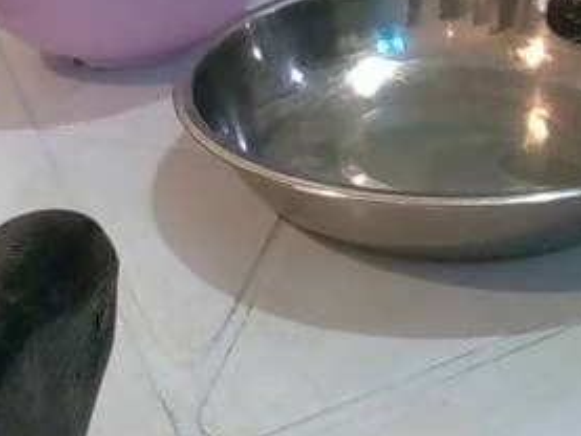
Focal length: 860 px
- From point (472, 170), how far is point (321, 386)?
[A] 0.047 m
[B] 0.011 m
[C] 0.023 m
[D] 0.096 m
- D
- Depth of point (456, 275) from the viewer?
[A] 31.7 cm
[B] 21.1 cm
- B
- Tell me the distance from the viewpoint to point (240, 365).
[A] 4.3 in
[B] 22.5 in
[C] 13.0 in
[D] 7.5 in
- D
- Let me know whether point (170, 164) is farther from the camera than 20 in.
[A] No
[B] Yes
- A
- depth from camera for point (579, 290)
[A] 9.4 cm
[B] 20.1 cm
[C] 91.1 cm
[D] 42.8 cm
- B
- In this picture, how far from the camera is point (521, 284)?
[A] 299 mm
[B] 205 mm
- B
